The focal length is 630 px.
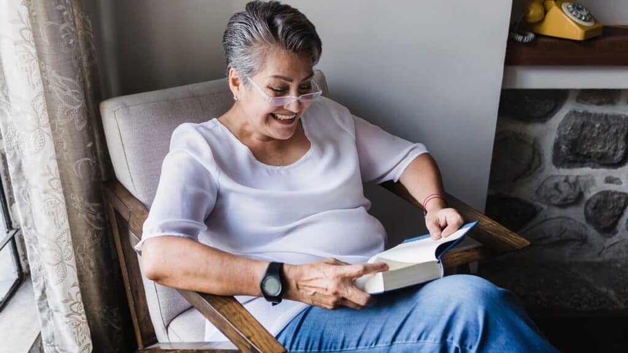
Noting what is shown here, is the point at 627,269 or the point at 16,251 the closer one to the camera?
the point at 16,251

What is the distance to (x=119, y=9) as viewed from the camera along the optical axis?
1977mm

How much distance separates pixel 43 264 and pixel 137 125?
1.43 feet

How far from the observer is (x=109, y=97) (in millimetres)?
2029

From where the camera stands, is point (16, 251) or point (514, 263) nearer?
point (16, 251)

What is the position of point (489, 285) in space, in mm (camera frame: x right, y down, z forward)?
(392, 243, 1413)

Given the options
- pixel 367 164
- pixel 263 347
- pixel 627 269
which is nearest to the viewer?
pixel 263 347

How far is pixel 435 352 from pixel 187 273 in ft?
1.84

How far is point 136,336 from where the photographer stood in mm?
1841

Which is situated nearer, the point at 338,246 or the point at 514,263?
the point at 338,246

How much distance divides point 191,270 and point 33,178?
0.47 meters

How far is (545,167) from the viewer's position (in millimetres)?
2406

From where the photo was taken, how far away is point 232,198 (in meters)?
1.56

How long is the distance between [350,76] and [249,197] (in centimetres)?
72

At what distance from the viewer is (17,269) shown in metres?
1.94

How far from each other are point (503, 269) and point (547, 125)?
604 mm

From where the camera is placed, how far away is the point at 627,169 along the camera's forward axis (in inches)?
94.3

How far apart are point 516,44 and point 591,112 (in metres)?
0.44

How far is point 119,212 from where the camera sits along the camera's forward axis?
1.74 m

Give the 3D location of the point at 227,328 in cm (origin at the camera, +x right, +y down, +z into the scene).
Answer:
(-18, 31, 130)

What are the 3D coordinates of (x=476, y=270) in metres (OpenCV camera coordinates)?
(0.64, 0.37, 2.48)

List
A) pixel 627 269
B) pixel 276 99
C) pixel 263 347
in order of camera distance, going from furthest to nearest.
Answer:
pixel 627 269, pixel 276 99, pixel 263 347

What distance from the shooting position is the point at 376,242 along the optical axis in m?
1.72
